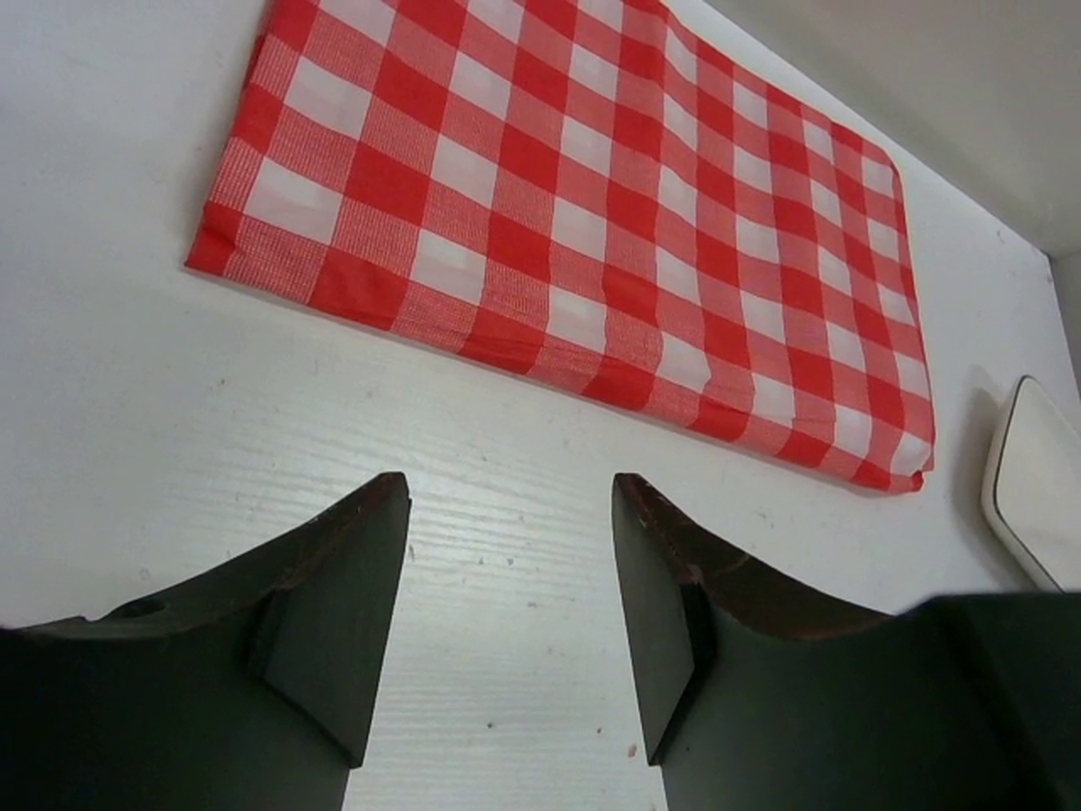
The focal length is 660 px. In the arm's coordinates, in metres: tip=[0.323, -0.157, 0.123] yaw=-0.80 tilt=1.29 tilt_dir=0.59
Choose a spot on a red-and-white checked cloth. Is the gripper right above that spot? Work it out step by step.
Red-and-white checked cloth: pixel (546, 190)
Spot straight below the gripper: (363, 555)
Error right in the picture: about 0.071 m
Error up in the picture: about 0.182 m
Picture right, in the arm's axes = (cos(yaw), sin(yaw)) = (cos(-0.80), sin(-0.80)) = (0.697, -0.717)
Picture up, in the arm's axes = (-sin(yaw), cos(yaw)) = (0.717, 0.697)
Move = error right * picture right + error up * picture up = 0.071 * (0.697, -0.717) + 0.182 * (0.717, 0.697) = (0.180, 0.076) m
New position = tip + move = (0.323, -0.157) + (0.180, 0.076) = (0.503, -0.081) m
Length of the move = sqrt(0.180^2 + 0.076^2) = 0.195 m
Lined up (within 0.02 m)? 0.195 >= 0.02, so no
